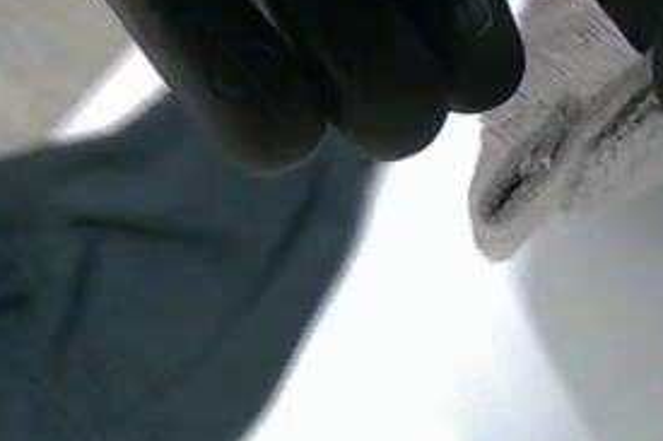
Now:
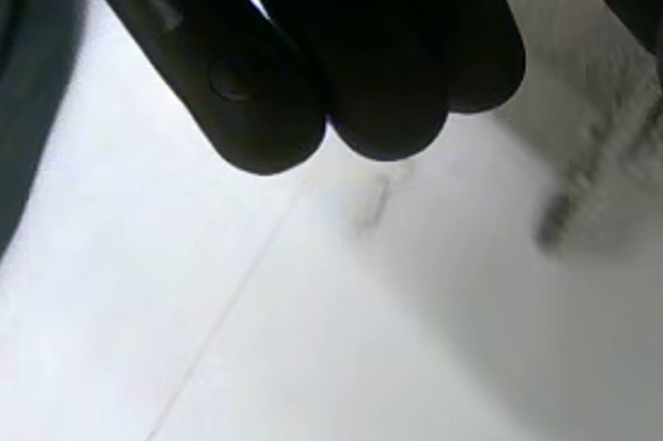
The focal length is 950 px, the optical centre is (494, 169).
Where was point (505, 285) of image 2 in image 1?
out of view
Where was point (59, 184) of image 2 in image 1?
[312, 381]
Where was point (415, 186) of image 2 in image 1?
out of view
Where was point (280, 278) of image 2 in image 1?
out of view
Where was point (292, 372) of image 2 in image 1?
out of view
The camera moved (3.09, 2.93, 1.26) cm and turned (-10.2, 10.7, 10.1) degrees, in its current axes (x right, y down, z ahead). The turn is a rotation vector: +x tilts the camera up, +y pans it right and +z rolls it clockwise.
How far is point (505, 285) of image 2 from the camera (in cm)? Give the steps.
In image 1: out of view, so can't triangulate
Depth by eye ≈ 23.8 cm
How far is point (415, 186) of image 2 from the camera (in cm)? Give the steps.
In image 1: out of view, so can't triangulate
Depth by eye ≈ 26.1 cm
